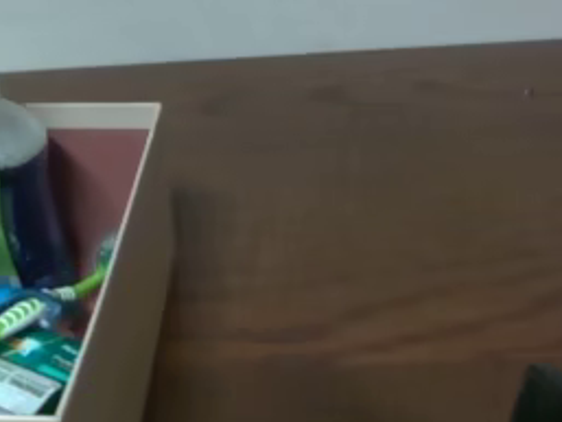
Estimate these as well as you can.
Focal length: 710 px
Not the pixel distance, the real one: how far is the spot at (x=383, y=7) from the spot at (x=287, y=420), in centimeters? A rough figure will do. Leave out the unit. 39
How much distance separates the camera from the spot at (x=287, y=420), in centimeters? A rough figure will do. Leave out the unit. 30
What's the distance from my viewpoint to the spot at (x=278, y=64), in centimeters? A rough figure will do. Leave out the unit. 60
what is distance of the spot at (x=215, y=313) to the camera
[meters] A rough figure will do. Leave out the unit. 0.35
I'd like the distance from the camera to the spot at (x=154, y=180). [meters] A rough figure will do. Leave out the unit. 0.31
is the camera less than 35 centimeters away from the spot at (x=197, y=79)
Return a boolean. false
